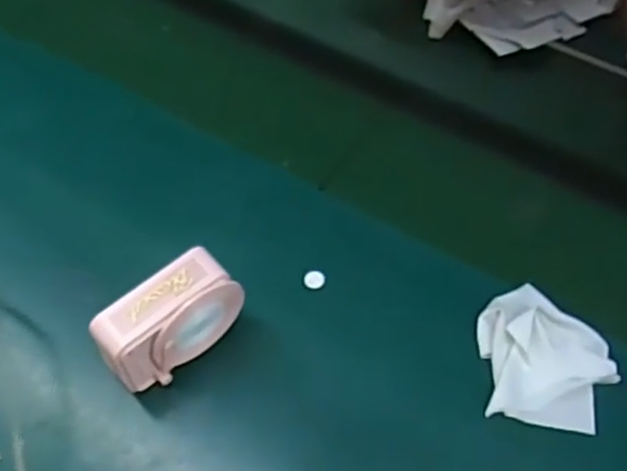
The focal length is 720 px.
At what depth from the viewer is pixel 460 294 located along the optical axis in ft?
2.452

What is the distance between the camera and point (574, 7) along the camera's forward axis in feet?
3.279

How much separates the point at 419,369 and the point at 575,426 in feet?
0.511

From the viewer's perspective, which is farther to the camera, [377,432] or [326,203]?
[326,203]

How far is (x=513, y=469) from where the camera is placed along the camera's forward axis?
0.654 meters

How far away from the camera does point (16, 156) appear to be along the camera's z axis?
32.11 inches

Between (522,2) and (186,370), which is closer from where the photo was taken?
(186,370)

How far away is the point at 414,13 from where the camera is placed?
3.501ft

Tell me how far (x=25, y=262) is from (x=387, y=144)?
0.437 m

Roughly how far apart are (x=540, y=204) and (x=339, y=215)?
23.9cm

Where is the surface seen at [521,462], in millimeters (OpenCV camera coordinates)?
(192, 209, 658)

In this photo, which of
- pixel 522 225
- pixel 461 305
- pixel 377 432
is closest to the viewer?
pixel 377 432

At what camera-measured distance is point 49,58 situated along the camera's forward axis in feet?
3.454

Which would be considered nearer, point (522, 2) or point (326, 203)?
point (326, 203)

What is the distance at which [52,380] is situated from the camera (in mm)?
709

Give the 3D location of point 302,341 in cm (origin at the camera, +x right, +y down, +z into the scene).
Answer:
(-1.1, 10.6, 72.3)

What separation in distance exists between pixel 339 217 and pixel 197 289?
8.67 inches

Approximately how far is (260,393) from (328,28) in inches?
27.17

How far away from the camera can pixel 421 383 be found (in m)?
0.696

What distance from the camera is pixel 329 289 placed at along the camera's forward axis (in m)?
0.754

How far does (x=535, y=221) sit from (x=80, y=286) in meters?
0.508

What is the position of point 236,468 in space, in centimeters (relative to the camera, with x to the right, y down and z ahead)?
(-6.9, 21.2, 65.6)

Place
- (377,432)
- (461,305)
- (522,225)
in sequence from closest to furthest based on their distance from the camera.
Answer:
(377,432)
(461,305)
(522,225)
